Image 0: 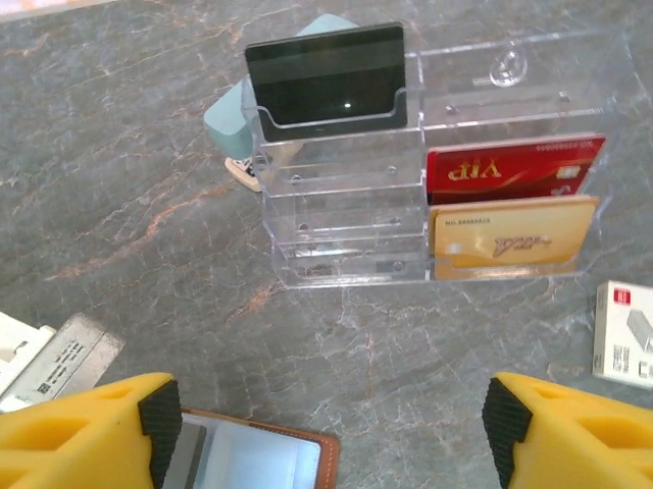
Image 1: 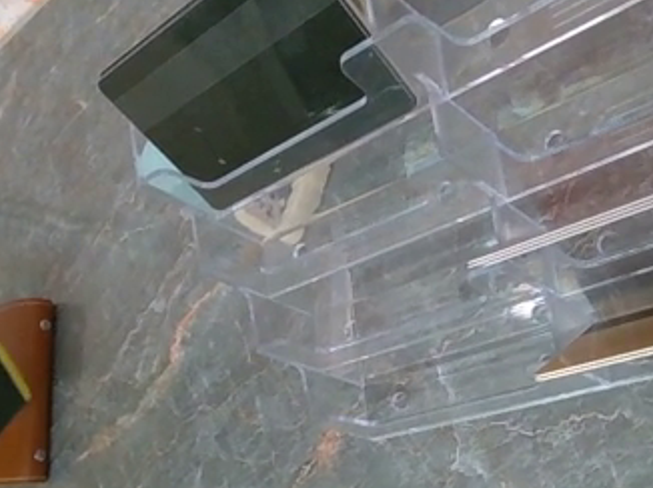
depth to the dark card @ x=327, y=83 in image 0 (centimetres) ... 21.7
